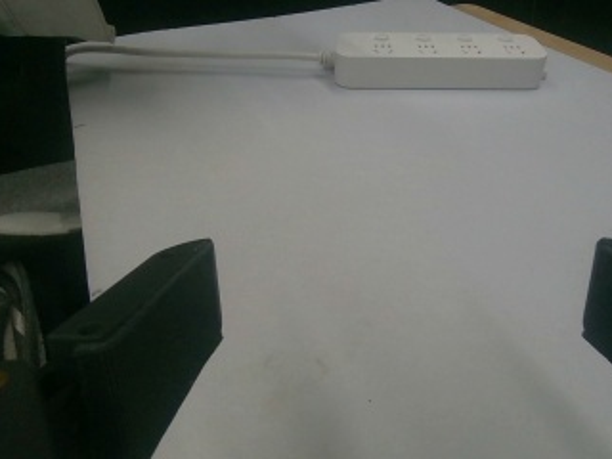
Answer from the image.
the power strip @ (381,62) actual length	193mm
